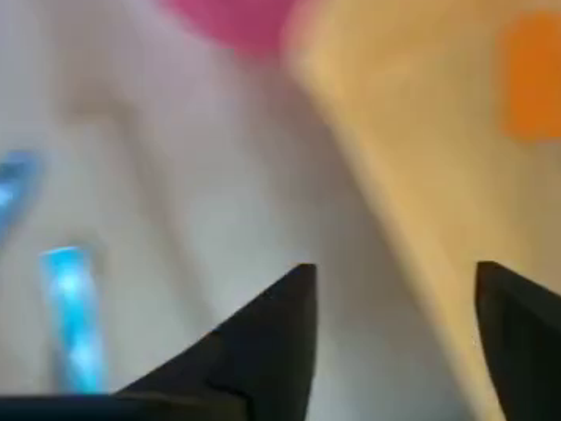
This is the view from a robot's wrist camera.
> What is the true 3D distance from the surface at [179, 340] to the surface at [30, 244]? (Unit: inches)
Around 3.6 in, point to point.
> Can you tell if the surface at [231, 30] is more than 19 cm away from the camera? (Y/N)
Y
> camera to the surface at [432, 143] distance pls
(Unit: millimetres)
I'd estimate 229 mm.
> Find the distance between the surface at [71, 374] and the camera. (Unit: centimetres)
26.2 cm.
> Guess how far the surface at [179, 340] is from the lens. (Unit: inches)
10.0 in or so.
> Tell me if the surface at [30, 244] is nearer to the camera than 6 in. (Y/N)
N
